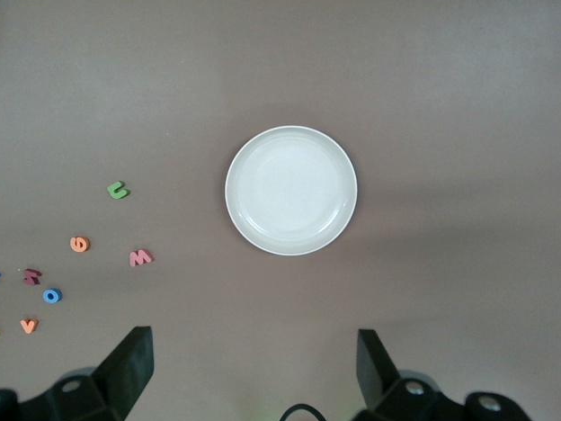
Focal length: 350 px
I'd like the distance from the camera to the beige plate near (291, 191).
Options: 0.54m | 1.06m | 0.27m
0.54m
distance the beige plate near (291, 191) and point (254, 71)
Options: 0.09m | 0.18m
0.18m
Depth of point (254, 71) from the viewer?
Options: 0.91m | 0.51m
0.51m
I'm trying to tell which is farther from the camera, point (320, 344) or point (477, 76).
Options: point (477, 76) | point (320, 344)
point (320, 344)
